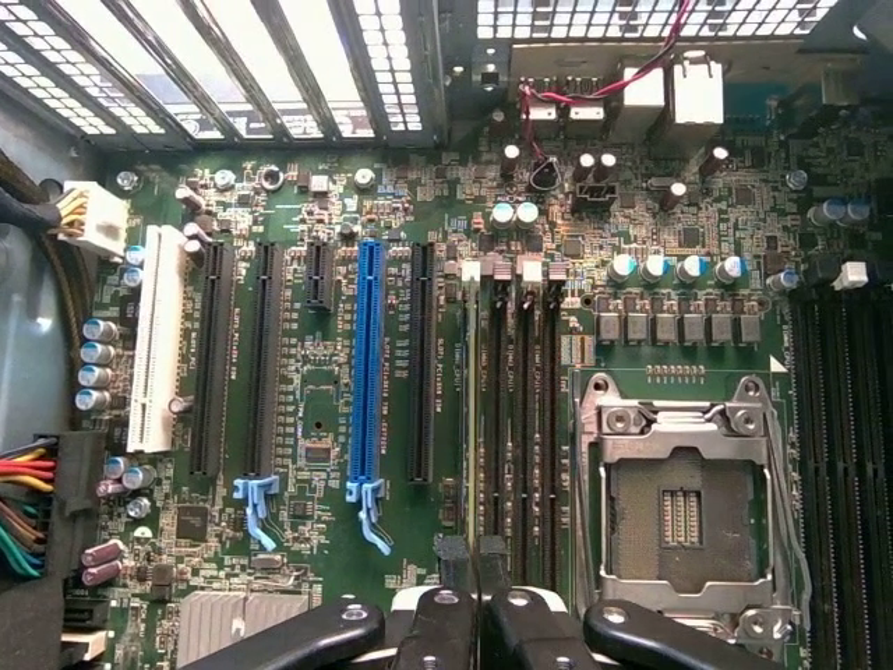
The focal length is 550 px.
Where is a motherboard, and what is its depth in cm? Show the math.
Position in the image: (377, 355)
Edges: (78, 399), (796, 397)
Apparent size = √((796 − 78)² + (399 − 397)²) = 718 px
Actual size ≈ 27.2 cm
Depth = focal length × actual size / apparent size = 550 × 27.2 / 718 = 20.8 cm
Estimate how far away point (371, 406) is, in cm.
20.3
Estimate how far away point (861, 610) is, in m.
0.19
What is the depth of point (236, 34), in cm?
16.0
